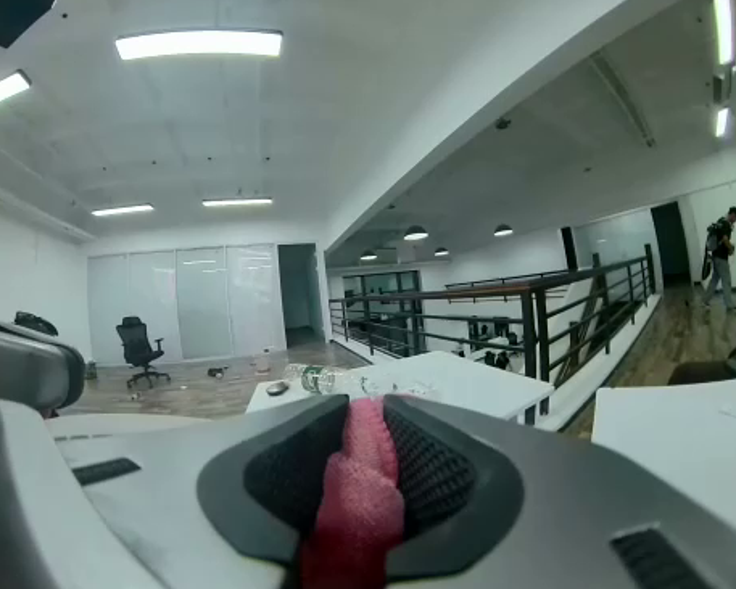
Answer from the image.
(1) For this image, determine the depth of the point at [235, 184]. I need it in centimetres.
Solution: 432 centimetres
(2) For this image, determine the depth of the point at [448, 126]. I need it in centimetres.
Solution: 146 centimetres
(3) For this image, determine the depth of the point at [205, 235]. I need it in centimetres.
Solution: 440 centimetres
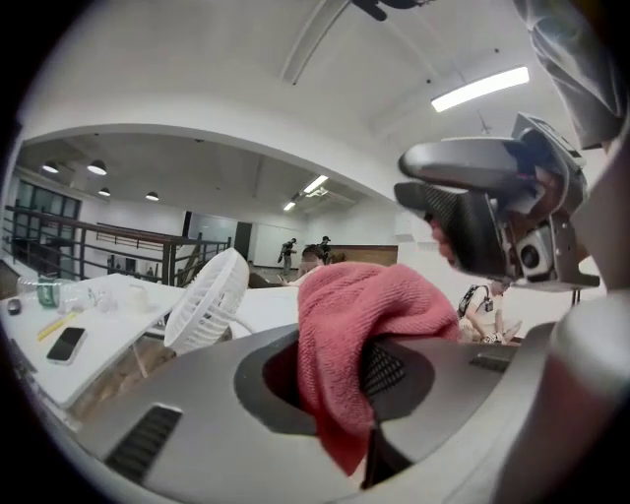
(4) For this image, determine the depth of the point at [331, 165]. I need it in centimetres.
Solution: 174 centimetres
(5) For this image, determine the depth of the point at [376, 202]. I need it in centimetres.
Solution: 374 centimetres
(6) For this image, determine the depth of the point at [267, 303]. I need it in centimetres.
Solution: 69 centimetres
